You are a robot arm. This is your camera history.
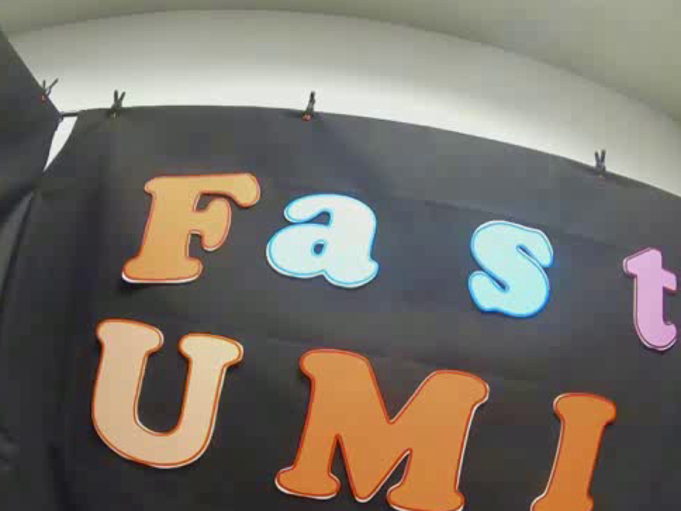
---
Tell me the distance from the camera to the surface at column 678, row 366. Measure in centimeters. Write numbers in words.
sixty-nine centimetres

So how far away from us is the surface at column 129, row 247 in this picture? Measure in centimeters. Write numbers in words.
eighty-four centimetres

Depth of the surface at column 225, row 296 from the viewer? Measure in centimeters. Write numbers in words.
seventy-nine centimetres

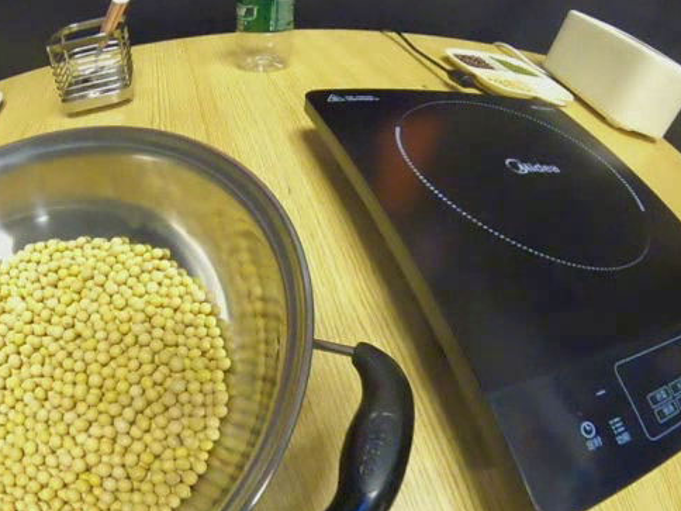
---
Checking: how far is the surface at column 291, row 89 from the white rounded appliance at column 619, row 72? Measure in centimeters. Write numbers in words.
forty-two centimetres

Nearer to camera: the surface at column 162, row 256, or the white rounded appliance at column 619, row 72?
the surface at column 162, row 256

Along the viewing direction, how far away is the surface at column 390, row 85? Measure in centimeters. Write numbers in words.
forty-five centimetres

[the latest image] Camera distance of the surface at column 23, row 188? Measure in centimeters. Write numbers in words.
twenty-one centimetres

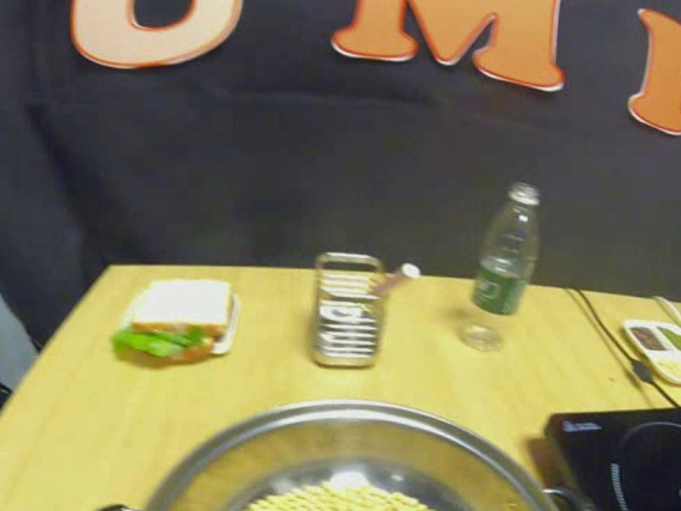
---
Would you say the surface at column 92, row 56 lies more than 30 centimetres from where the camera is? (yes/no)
yes

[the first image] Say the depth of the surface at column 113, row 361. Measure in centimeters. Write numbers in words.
seventy-three centimetres

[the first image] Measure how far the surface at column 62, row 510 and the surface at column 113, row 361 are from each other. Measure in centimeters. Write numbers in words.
thirty-eight centimetres

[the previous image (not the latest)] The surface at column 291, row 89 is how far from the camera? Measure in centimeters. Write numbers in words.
forty-two centimetres

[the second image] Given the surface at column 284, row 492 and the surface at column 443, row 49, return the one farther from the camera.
the surface at column 443, row 49

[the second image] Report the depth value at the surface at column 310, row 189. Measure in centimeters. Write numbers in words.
thirty centimetres

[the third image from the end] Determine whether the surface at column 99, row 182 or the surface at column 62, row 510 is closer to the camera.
the surface at column 62, row 510

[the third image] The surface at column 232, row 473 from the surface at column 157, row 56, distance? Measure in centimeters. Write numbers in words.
fifty-eight centimetres

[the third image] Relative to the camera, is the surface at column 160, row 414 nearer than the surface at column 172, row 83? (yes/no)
yes

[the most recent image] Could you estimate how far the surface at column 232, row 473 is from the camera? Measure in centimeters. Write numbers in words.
twenty-seven centimetres

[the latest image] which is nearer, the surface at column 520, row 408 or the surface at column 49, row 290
the surface at column 520, row 408

